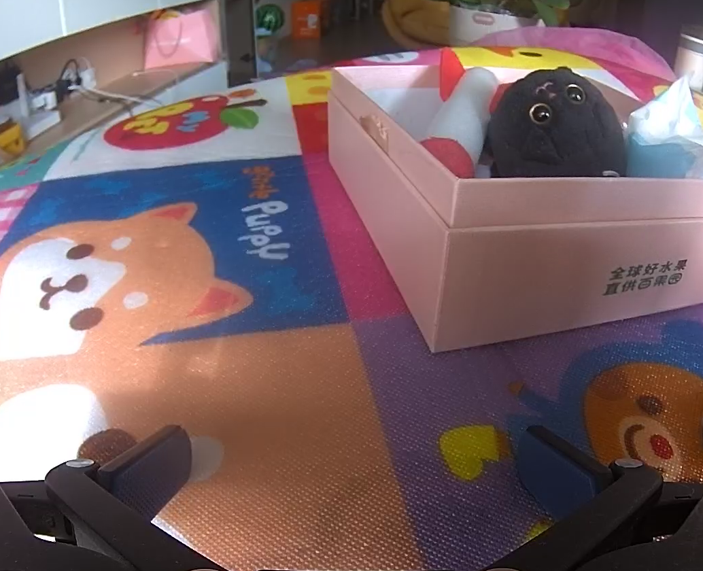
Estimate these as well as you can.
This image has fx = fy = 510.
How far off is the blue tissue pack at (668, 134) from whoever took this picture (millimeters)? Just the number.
217
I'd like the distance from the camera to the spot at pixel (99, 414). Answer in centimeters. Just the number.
16.0
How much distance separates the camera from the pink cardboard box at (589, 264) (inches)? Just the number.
6.9
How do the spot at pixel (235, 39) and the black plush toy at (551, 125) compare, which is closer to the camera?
black plush toy at (551, 125)
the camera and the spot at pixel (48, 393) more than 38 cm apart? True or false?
false
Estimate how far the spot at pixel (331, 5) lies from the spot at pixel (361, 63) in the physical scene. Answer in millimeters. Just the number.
4602
